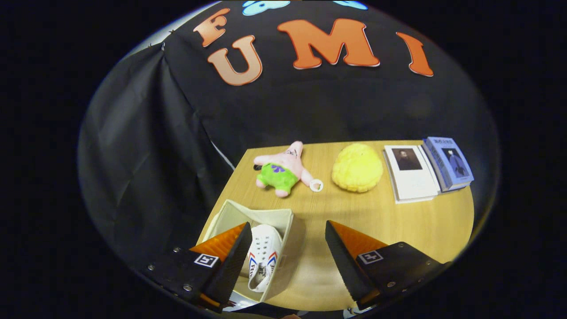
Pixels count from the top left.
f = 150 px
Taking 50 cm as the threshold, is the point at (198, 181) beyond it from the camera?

yep

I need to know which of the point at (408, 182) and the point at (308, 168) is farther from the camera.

the point at (308, 168)

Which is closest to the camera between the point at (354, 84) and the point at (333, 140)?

the point at (354, 84)

